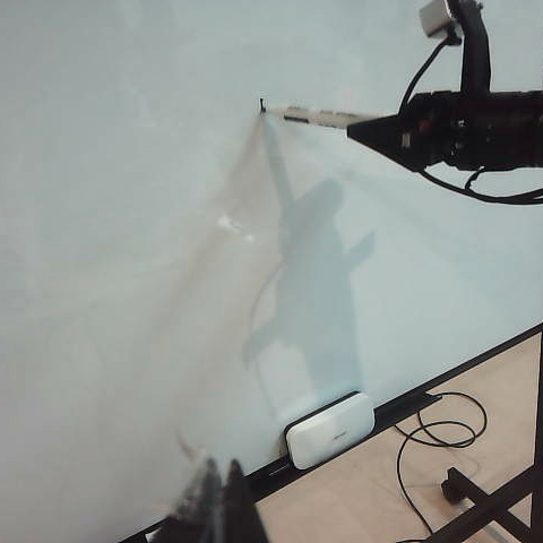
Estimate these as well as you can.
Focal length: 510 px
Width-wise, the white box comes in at 0.065 meters.
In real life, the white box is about 0.132 meters long.
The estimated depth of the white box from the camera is 0.668 meters.
